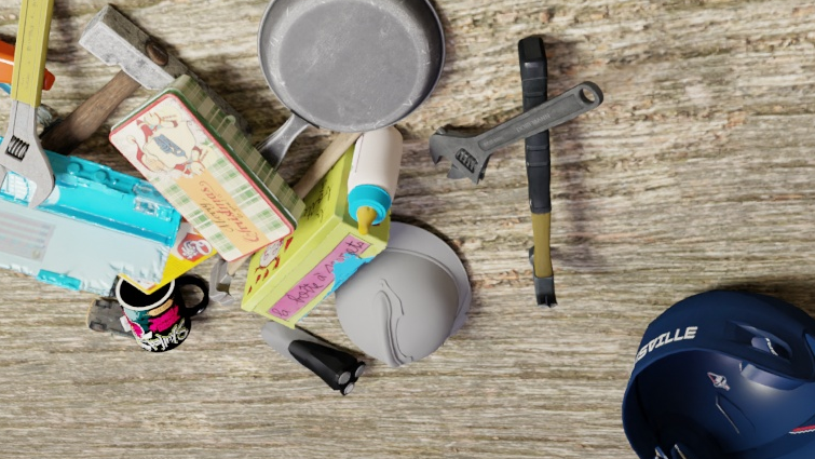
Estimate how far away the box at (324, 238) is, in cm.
115.6
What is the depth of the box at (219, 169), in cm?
106.3
